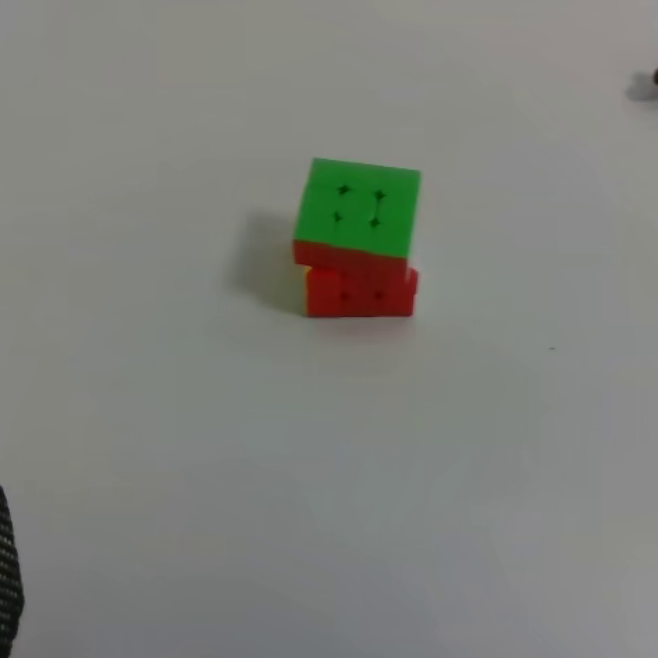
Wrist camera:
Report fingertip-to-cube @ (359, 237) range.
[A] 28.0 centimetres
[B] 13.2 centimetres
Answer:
[A]
